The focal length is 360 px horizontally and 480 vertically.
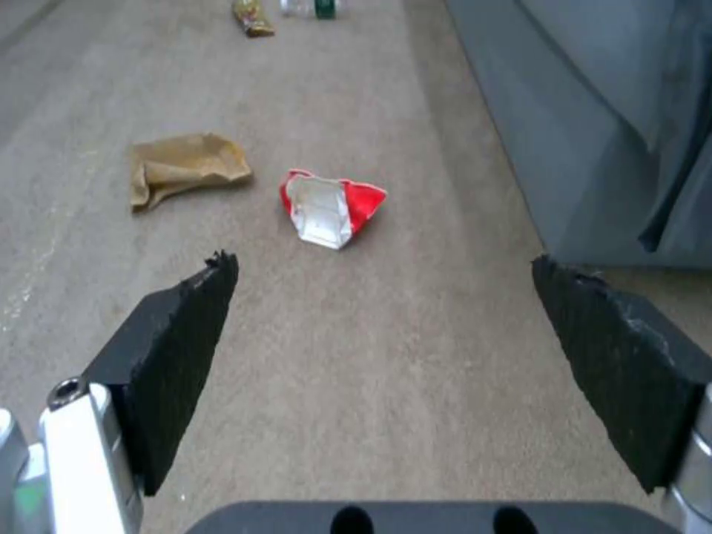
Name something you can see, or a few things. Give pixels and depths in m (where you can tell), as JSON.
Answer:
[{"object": "red-and-white carton", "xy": [330, 208], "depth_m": 0.499}, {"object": "bottle", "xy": [311, 7]}, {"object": "snack wrapper", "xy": [252, 15]}, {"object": "brown paper bag", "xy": [186, 167], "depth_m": 0.547}]

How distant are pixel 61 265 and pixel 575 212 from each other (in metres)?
0.681

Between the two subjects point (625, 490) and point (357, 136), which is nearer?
point (625, 490)

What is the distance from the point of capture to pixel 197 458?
1.165 ft

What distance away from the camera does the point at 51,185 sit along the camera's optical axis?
0.568 m

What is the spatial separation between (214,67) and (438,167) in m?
0.534

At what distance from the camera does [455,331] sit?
44.7 centimetres

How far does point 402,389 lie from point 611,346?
32.6cm

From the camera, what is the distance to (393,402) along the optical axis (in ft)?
1.295

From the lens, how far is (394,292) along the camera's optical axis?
476 mm

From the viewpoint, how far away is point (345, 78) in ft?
2.595

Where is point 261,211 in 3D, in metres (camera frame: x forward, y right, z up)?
(0.552, -0.146, 0.065)

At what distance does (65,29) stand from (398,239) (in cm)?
94.8

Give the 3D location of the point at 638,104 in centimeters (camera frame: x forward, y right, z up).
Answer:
(34.7, 27.4, 12.0)

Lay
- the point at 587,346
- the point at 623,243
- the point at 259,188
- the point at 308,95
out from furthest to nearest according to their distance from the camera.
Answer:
the point at 308,95 → the point at 259,188 → the point at 623,243 → the point at 587,346

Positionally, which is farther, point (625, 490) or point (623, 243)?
point (623, 243)

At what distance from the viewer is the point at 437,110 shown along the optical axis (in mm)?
729

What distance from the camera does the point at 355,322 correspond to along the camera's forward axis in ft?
1.471
